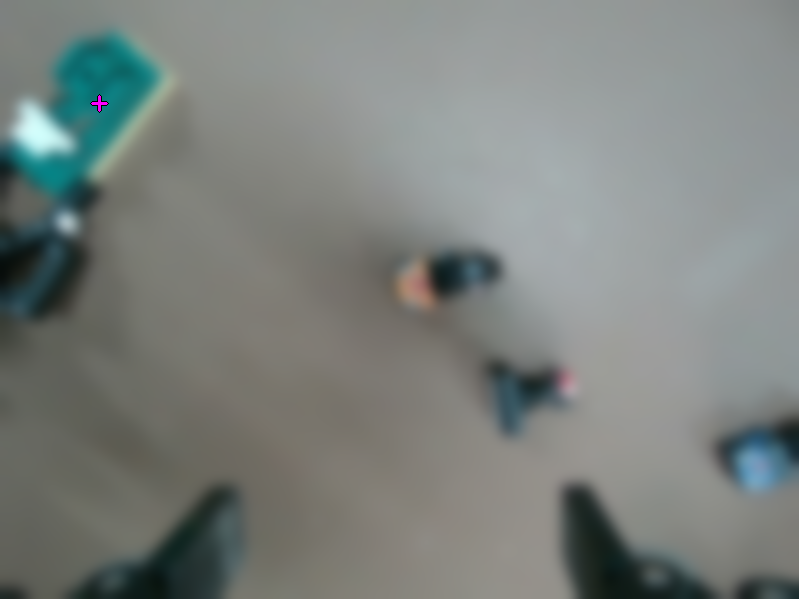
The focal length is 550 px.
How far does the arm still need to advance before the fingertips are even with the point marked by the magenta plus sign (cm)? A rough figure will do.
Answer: 23
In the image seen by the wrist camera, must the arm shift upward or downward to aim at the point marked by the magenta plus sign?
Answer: up
